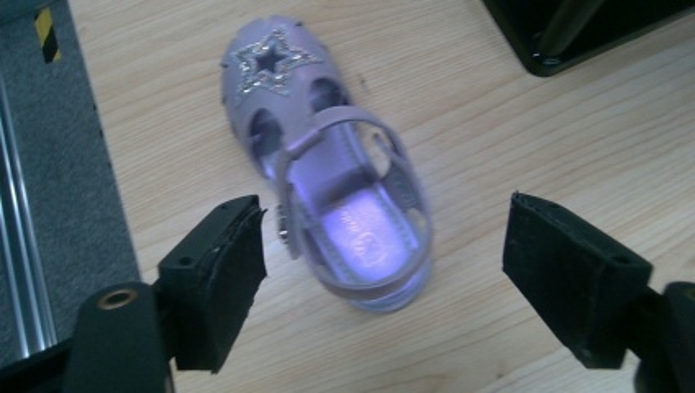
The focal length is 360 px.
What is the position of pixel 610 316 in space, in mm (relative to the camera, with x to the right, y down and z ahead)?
(51, 23, 69)

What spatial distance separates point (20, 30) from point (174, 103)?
1.237m

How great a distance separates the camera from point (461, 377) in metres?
0.182

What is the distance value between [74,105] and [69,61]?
0.143 m

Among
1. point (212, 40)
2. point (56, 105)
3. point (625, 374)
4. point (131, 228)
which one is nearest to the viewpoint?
point (625, 374)

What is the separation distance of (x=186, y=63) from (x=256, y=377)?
0.668ft

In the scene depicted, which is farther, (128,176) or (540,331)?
(128,176)

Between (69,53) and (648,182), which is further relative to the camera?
(69,53)

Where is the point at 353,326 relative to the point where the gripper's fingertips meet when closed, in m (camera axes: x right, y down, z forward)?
(-0.007, 0.063, 0.080)

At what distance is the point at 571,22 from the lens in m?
0.177

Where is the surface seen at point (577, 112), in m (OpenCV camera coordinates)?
(0.134, -0.049, 0.206)

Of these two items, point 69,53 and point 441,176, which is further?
point 69,53

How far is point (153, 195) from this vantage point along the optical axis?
222 millimetres

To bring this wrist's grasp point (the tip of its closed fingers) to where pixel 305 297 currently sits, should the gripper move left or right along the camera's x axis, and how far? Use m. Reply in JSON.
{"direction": "left", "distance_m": 0.033}

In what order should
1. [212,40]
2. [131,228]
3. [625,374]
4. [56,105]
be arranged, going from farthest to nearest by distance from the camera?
[56,105] → [212,40] → [131,228] → [625,374]

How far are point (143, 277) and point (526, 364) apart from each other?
21.9 cm

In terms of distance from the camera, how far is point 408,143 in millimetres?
212

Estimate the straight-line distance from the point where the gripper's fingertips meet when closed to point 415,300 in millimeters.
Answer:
97

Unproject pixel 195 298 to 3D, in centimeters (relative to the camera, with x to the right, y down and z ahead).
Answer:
(-2.8, 1.9, 6.6)

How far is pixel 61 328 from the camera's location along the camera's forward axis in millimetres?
838

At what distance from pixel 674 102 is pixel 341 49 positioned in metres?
0.197

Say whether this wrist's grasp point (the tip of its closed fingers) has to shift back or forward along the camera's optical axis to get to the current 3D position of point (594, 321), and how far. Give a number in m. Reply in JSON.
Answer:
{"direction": "back", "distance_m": 0.044}

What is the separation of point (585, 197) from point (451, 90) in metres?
0.097

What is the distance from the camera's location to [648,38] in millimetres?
211

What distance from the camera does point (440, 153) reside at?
0.209 meters

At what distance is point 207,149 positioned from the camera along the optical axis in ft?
0.735

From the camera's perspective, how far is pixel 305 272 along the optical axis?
20.2 cm
